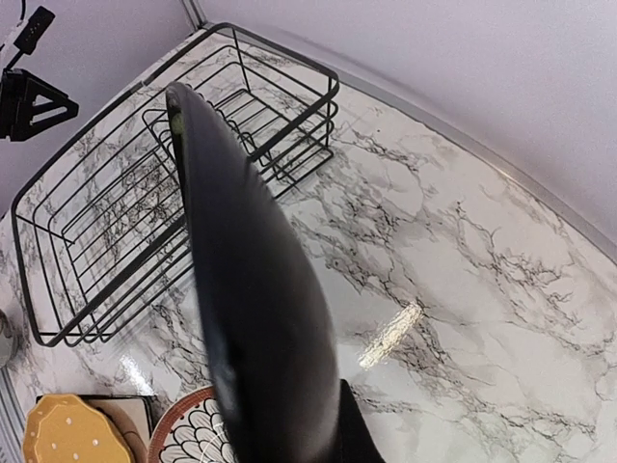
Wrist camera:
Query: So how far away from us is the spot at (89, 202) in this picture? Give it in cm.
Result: 46.1
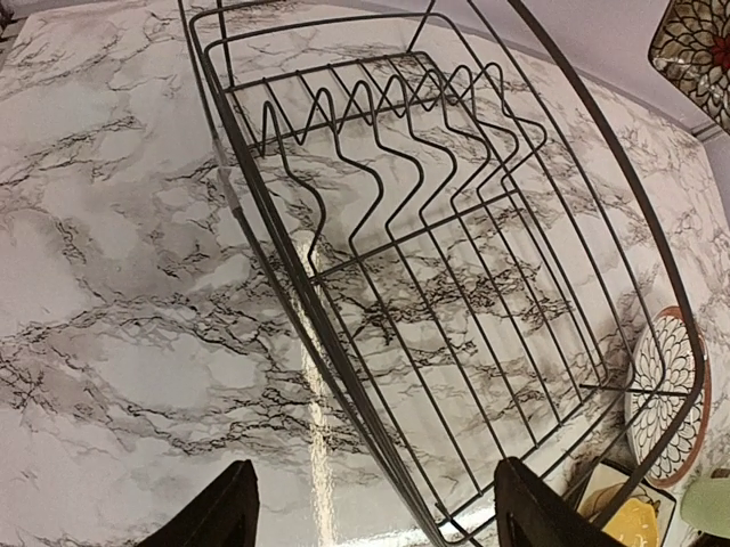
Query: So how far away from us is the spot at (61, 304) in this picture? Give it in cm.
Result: 20.3
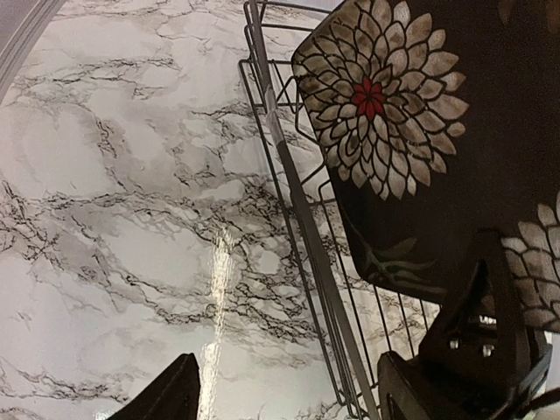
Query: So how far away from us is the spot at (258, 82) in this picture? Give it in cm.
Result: 29.3
